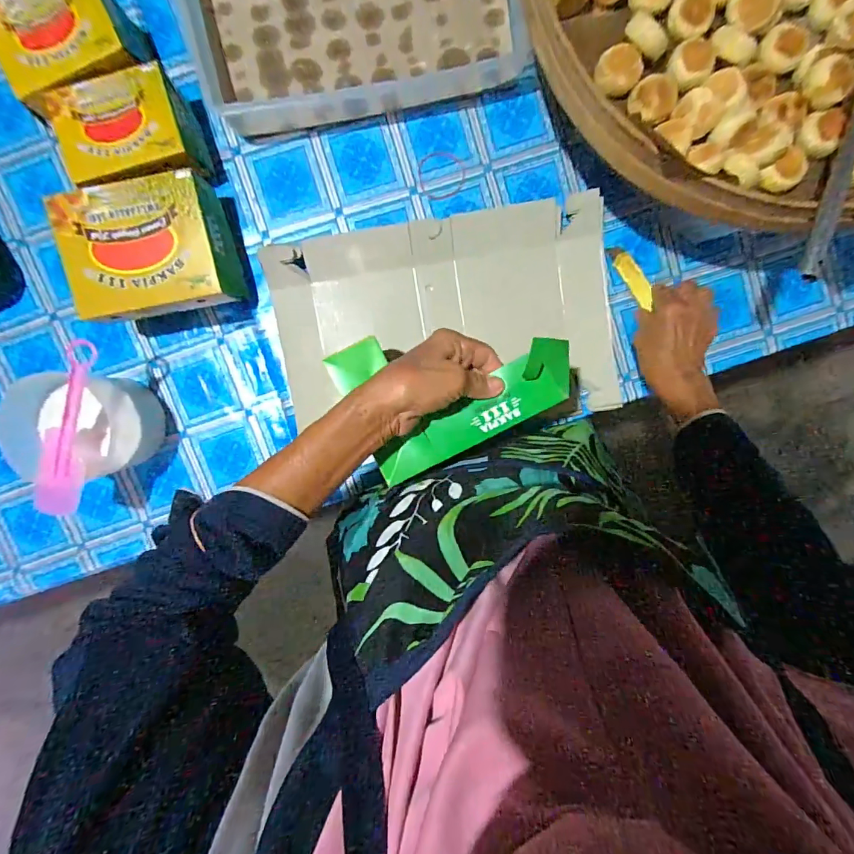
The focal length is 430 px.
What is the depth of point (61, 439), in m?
0.460
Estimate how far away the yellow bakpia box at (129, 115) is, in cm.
47.7
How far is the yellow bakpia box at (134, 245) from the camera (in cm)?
49.7
